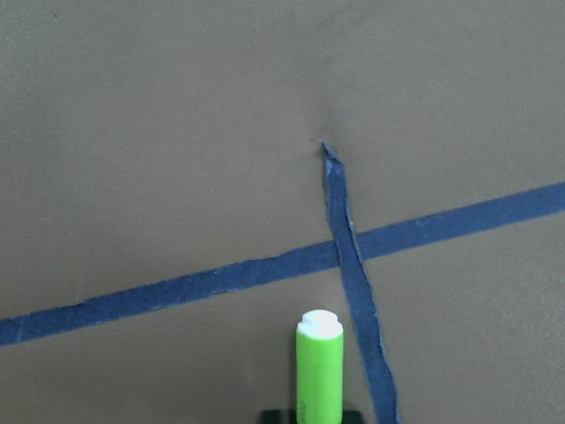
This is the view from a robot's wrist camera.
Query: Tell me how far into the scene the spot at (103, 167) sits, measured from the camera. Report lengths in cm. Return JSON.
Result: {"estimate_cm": 15.1}
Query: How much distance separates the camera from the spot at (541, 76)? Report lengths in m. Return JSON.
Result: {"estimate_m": 0.144}
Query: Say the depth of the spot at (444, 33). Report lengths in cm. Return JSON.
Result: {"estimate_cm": 14.4}
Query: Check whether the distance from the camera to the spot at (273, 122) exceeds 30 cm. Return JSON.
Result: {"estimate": false}
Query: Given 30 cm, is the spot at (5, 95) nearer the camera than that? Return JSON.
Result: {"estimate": true}
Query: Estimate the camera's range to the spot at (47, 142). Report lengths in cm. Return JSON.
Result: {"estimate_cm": 15.1}
